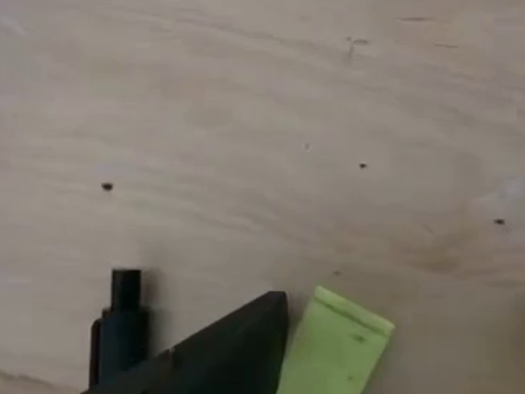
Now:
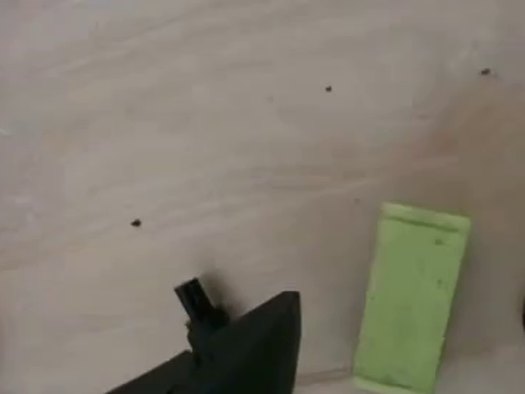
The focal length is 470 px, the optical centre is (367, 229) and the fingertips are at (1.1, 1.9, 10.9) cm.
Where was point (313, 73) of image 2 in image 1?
[354, 147]
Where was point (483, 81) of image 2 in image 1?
[494, 229]
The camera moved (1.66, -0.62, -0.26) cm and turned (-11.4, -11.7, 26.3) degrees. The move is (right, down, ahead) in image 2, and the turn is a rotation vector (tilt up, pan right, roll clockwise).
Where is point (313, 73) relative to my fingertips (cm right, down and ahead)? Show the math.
In image 1: (354, 147)
Lens distortion: small
Corrected for the turn = (354, 147) rotated by (11.4, 11.7, -26.3) degrees = (390, 41)
Disparity in x = 390 - 313 = 77 px
Pixels from centre = 390 - 367 = 23 px
Depth = (focal length * move right - pixels from centre * move ahead) / disparity = (470 * 1.66 - 23 * (-0.26)) / 77 = (780.2 - (-5.98)) / 77 = 786.18 / 77 = 10.2 cm
Right of the camera = (x - centre x) * depth / focal length = (313 - 367) * 10.2 / 470 = -1.2 cm
Down from the camera = (y - centre y) * depth / focal length = (73 - 229) * 10.2 / 470 = -3.4 cm
Offset = (right, down, depth) - fingertips = (-1.2, -3.4, 10.2) - (1.1, 1.9, 10.9) = (-2.3, -5.3, -0.7) cm
Between the fingers? no
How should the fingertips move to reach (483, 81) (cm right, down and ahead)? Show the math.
In image 1: (494, 229)
Lens distortion: small
Corrected for the turn = (494, 229) rotated by (11.4, 11.7, -26.3) degrees = (570, 46)
Disparity in x = 570 - 483 = 87 px
Pixels from centre = 570 - 367 = 203 px
Depth = (focal length * move right - pixels from centre * move ahead) / disparity = (470 * 1.66 - 203 * (-0.26)) / 87 = (780.2 - (-52.78)) / 87 = 832.98 / 87 = 9.6 cm
Right of the camera = (x - centre x) * depth / focal length = (483 - 367) * 9.6 / 470 = 2.4 cm
Down from the camera = (y - centre y) * depth / focal length = (81 - 229) * 9.6 / 470 = -3.0 cm
Offset = (right, down, depth) - fingertips = (2.4, -3.0, 9.6) - (1.1, 1.9, 10.9) = (1.3, -4.9, -1.3) cm
Between the fingers? no
